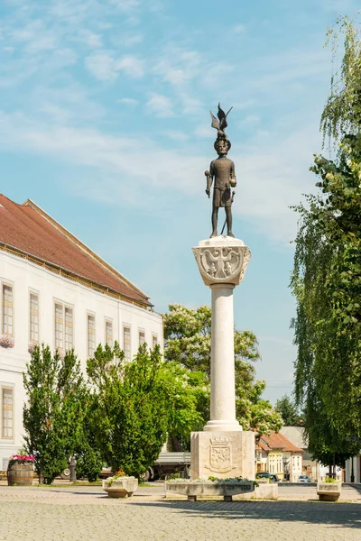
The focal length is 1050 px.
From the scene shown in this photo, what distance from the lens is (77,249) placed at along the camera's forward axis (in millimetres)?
64375

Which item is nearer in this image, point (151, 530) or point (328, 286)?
point (151, 530)

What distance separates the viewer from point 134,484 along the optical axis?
29.7m

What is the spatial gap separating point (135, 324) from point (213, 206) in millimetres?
32348

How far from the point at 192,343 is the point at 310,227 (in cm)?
4219

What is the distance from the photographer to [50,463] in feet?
132

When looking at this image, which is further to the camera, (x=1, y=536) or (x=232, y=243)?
(x=232, y=243)

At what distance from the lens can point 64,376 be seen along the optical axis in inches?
1633

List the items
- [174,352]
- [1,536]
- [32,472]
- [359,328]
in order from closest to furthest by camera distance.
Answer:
1. [1,536]
2. [359,328]
3. [32,472]
4. [174,352]

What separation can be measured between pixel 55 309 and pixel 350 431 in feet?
61.9

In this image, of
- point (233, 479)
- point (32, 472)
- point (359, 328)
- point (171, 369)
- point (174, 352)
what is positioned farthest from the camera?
point (174, 352)

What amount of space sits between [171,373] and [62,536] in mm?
42194

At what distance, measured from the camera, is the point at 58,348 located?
167ft

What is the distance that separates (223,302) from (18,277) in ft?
64.1

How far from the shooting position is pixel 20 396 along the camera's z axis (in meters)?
46.2

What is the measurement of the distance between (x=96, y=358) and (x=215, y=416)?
1108 cm

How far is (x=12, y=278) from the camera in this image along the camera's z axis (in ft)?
152

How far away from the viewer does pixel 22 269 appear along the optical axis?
4722 centimetres

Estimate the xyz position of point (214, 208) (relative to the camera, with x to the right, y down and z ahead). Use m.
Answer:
(0.99, -1.82, 30.72)

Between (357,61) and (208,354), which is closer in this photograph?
(357,61)

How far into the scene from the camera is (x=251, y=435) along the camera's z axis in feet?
93.5

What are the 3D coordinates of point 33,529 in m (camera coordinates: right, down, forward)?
(-2.43, 4.30, 17.31)

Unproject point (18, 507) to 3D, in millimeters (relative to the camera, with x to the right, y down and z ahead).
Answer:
(-3619, 5292, 23344)
